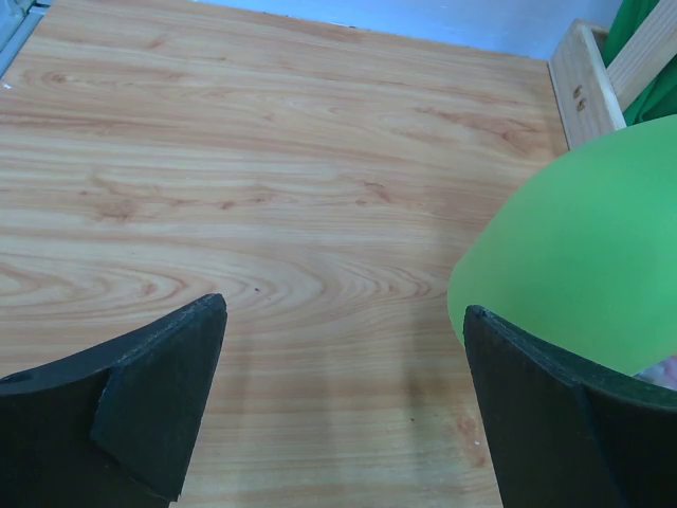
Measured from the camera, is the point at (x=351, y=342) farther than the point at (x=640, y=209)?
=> yes
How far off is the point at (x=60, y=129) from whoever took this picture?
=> Depth: 29.4cm.
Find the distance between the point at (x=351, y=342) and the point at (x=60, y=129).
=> roughly 25.7cm
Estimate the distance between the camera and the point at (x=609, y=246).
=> Roughly 11.8cm.
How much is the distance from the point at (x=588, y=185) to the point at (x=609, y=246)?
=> It's about 2.0cm.
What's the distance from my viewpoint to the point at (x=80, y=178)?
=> Depth: 27.4cm.
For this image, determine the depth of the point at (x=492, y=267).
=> The camera is 15.6cm from the point at (x=492, y=267).
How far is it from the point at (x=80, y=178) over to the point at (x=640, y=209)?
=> Straight line: 30.7cm.
